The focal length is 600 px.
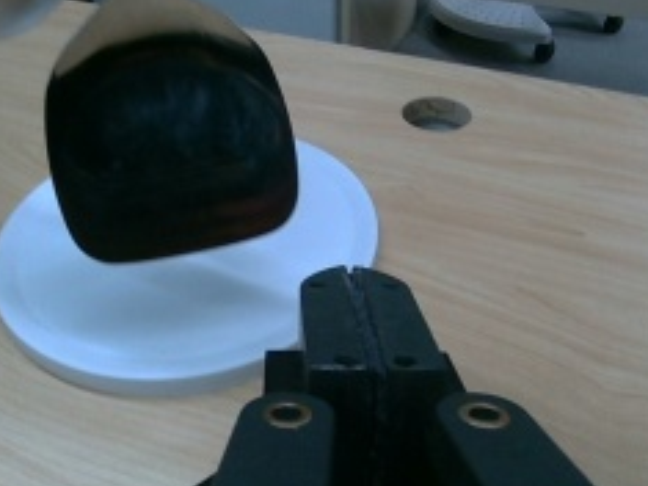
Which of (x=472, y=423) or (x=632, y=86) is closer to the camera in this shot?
(x=472, y=423)

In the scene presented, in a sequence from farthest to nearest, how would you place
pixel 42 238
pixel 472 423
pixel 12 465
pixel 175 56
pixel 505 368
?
pixel 42 238 → pixel 505 368 → pixel 12 465 → pixel 175 56 → pixel 472 423

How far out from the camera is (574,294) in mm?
302

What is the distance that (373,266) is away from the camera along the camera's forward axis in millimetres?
317

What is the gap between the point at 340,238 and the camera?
0.318 metres

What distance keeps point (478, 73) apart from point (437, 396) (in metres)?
0.449

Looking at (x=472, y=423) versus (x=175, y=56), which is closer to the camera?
(x=472, y=423)

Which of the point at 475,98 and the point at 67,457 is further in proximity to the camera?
the point at 475,98

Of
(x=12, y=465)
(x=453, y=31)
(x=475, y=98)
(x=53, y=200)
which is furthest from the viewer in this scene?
(x=453, y=31)

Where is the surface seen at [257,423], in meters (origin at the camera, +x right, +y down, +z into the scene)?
(-0.008, 0.021, 0.068)

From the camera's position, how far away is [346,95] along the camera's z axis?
0.464m

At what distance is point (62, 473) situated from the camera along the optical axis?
0.749 feet

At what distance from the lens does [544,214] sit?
350 mm

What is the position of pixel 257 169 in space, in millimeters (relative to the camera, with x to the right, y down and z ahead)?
(-25, -27, 227)

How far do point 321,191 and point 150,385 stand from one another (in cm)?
15.0

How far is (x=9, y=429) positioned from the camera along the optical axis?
24.3cm

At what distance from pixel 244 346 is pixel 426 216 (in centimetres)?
14.1

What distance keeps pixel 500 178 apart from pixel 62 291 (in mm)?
261

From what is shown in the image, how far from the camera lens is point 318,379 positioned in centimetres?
7.9

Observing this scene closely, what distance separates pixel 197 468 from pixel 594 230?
0.246 m

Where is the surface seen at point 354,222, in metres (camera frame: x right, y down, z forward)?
(0.016, -0.011, 0.328)

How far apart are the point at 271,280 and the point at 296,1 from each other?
1.388m

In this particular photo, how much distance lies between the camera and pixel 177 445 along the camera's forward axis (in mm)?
238
